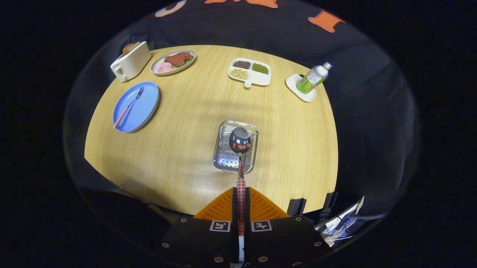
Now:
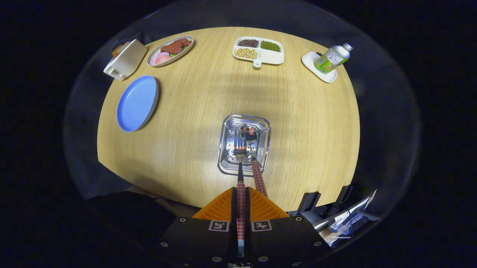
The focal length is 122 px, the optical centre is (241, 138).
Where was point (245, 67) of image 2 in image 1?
[237, 87]
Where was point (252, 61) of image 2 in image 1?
[243, 82]
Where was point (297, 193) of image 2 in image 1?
[283, 199]
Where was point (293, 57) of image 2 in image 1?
[278, 79]
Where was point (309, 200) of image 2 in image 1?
[295, 206]
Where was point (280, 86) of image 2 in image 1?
[265, 104]
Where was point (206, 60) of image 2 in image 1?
[205, 77]
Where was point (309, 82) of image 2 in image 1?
[291, 101]
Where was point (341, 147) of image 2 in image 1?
[321, 156]
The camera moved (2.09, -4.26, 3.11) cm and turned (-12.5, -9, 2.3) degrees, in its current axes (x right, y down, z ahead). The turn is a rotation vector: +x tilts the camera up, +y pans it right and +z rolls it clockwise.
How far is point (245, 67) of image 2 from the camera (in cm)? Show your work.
Same point in image 1: (237, 87)
Lens distortion: too large to triangulate
Depth by eye ≈ 27.9 cm
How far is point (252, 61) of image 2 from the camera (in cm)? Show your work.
Same point in image 1: (243, 82)
Lens distortion: too large to triangulate
Depth by eye ≈ 27.8 cm
